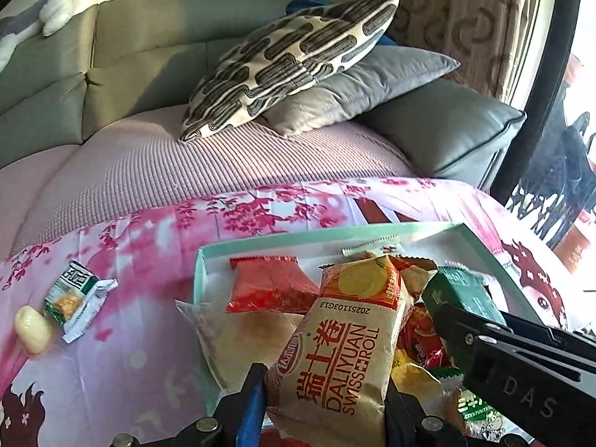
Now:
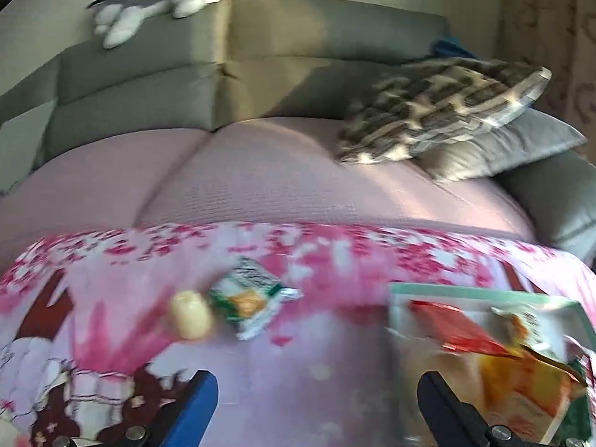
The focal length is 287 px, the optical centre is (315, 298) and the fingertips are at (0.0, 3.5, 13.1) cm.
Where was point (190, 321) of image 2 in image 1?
[30, 335]
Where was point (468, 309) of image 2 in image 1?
[308, 255]
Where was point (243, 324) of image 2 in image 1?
[65, 327]
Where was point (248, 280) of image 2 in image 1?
[71, 281]
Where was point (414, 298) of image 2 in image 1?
[232, 258]
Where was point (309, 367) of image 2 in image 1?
[127, 357]
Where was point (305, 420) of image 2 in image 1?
[124, 413]
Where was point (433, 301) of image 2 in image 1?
[261, 255]
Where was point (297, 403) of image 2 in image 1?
[116, 397]
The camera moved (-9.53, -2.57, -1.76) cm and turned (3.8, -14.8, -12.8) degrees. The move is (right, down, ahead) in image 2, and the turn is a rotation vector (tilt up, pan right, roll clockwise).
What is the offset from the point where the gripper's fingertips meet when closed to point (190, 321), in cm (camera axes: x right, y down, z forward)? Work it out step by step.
Match in image 1: (30, 335)
Lens distortion: too large to triangulate
Depth: about 22.4 cm
Right of the camera: about -10.5 cm
Down from the camera: about 2.0 cm
From the fingertips = (right, down, depth) - fingertips = (-10.5, 2.0, 22.4) - (0.0, 3.5, 13.1) = (-10.5, -1.5, 9.3) cm
Between the fingers? no
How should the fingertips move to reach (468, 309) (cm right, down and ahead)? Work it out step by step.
Match in image 1: (308, 255)
Lens distortion: too large to triangulate
Depth: about 27.4 cm
Right of the camera: about 16.2 cm
Down from the camera: about 1.2 cm
From the fingertips = (right, down, depth) - fingertips = (16.2, 1.2, 27.4) - (0.0, 3.5, 13.1) = (16.2, -2.3, 14.3) cm
Between the fingers? no
